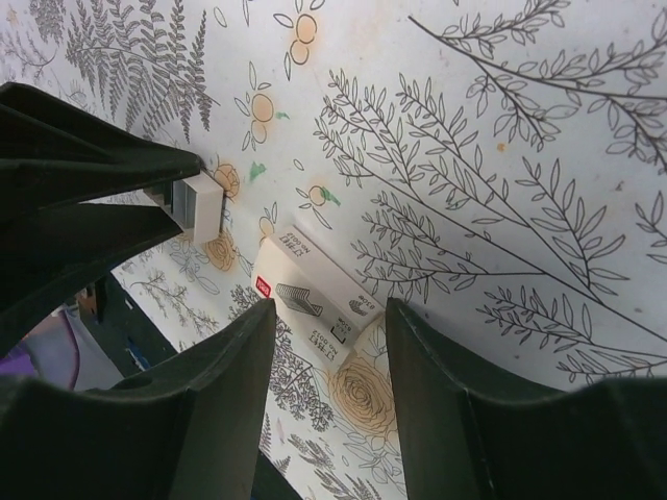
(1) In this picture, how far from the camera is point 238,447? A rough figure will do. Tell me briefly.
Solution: From where the picture was taken, point 238,447 is about 9 cm away.
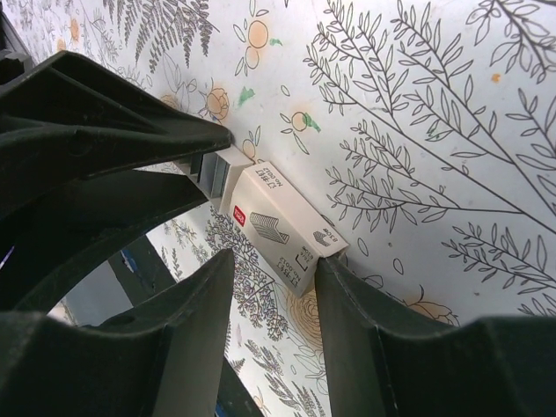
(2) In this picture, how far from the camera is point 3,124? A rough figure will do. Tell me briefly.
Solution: From where the picture was taken, point 3,124 is about 10 cm away.
